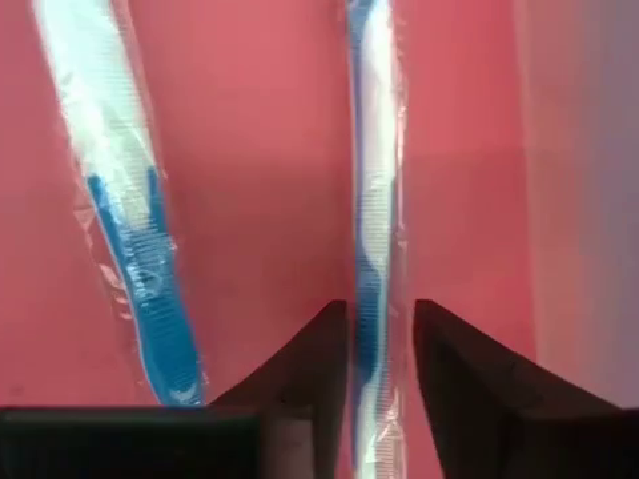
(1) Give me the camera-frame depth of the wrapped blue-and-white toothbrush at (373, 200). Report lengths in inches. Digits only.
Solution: 4.1
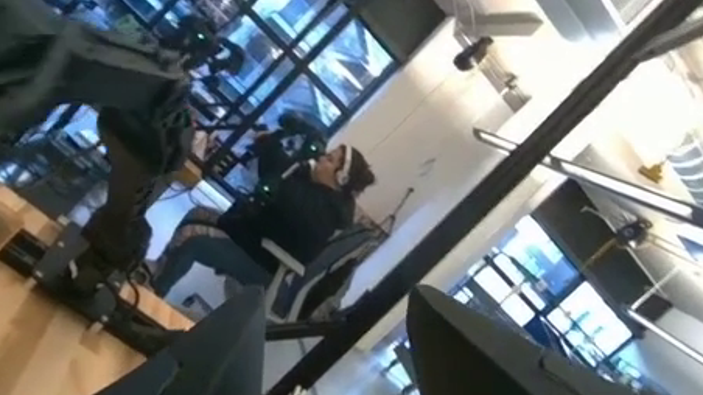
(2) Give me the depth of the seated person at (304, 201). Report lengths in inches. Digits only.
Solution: 90.6
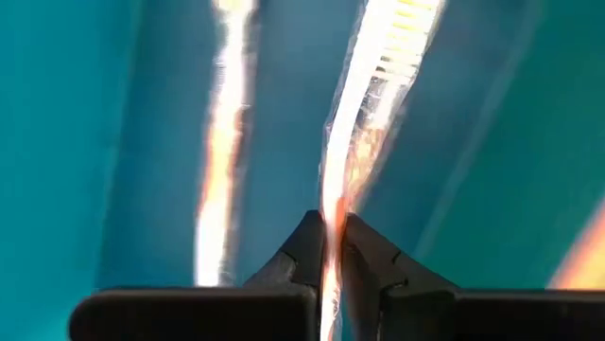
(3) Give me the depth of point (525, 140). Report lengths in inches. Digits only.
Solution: 5.2
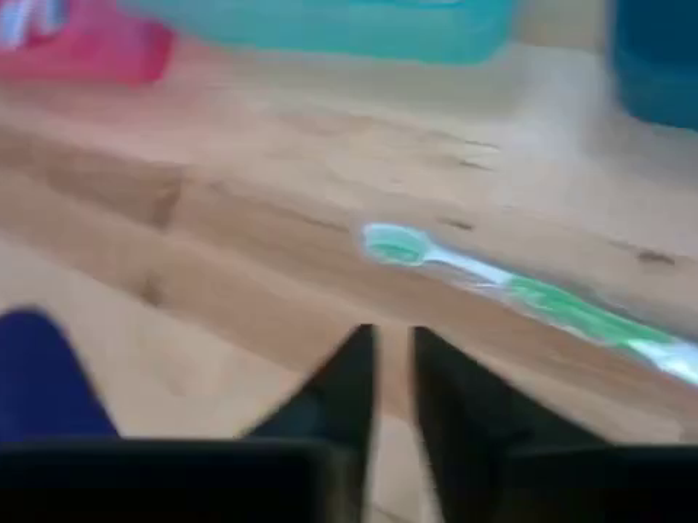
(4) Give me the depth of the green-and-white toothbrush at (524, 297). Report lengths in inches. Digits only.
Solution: 7.8
